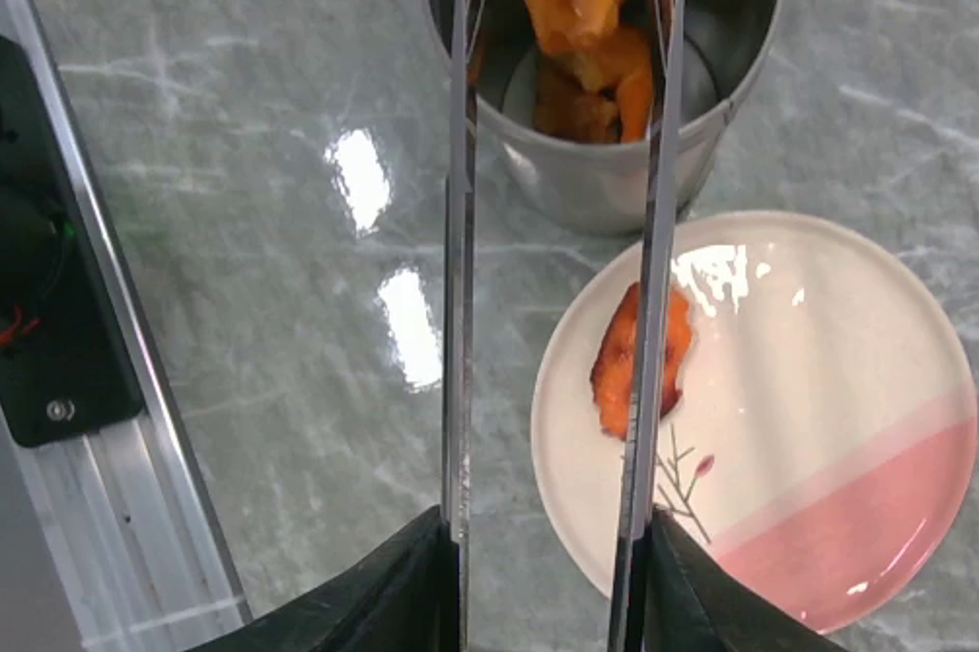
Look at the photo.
Say whether the arm needs to shift left or right to align with the plate at (820,436). Answer in a sentence. I'm going with right.
How far in front of the end effector tip, along its axis, is the plate at (820,436) in centimetres? Tell me briefly. 15.3 centimetres or so.
how much to nudge the hand left or right for the food at (612,368)
Use centimetres. Tell me briefly. Approximately 2.2 centimetres to the right.
